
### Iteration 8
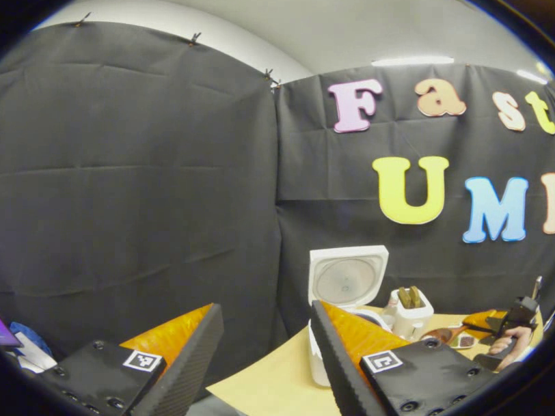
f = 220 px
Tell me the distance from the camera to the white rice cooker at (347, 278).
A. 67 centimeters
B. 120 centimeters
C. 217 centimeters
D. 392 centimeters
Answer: A. 67 centimeters
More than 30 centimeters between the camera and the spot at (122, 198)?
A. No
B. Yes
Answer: B. Yes

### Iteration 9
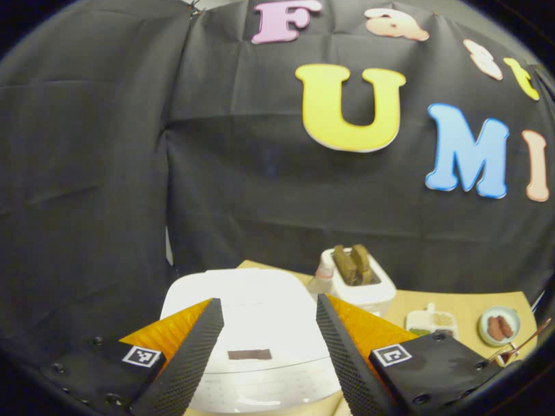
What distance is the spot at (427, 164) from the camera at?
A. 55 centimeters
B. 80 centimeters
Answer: A. 55 centimeters
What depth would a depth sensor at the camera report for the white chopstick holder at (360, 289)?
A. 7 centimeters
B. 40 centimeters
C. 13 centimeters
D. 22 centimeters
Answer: B. 40 centimeters
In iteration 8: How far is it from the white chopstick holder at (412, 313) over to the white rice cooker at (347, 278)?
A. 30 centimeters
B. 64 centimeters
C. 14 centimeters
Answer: A. 30 centimeters
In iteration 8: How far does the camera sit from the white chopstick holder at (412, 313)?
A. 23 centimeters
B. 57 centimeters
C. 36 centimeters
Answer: B. 57 centimeters
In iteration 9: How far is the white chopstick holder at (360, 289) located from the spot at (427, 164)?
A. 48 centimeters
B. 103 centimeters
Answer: A. 48 centimeters
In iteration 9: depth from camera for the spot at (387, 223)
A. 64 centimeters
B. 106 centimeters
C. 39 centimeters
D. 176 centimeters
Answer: A. 64 centimeters
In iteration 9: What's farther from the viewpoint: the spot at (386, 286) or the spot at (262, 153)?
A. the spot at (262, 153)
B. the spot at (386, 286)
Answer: A. the spot at (262, 153)
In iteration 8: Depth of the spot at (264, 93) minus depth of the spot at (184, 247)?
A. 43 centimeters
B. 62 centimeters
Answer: A. 43 centimeters
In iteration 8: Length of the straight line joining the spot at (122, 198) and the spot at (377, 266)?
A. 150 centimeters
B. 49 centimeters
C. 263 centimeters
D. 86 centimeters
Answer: D. 86 centimeters
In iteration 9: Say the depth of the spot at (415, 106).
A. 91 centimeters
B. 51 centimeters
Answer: B. 51 centimeters
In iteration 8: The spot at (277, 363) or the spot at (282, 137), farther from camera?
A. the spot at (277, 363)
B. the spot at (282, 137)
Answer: B. the spot at (282, 137)
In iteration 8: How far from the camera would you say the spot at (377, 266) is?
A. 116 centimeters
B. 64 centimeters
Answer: B. 64 centimeters
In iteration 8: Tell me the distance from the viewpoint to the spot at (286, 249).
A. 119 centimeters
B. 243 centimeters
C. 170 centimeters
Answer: A. 119 centimeters
